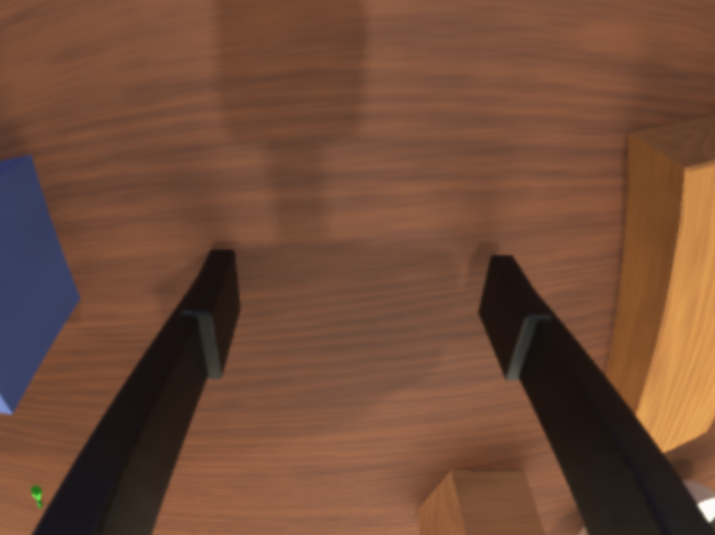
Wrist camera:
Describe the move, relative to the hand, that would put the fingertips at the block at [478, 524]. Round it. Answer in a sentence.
The move that takes the tool tip to the block at [478, 524], in its own frame, is 2 in right, 5 in down and 1 in back.

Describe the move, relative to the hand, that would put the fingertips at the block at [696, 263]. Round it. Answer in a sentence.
The move that takes the tool tip to the block at [696, 263], in its own frame, is 4 in right, 1 in up and 1 in back.

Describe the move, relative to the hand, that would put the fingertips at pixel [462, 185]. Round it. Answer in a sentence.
The move that takes the tool tip to pixel [462, 185], in its own frame, is 1 in right, 1 in up and 0 in forward.

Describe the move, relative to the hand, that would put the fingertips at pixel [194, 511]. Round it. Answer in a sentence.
The move that takes the tool tip to pixel [194, 511], in its own frame, is 3 in left, 6 in down and 0 in forward.

